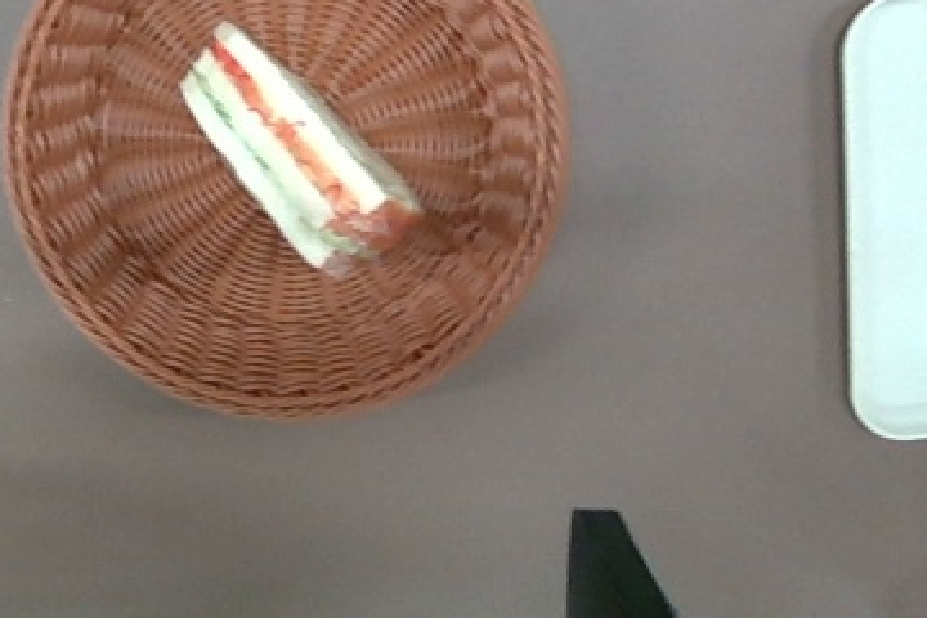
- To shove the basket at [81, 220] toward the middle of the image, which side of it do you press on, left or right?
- Left.
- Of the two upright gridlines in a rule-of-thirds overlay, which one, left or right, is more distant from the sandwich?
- Right.
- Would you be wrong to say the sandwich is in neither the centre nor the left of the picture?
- Yes.
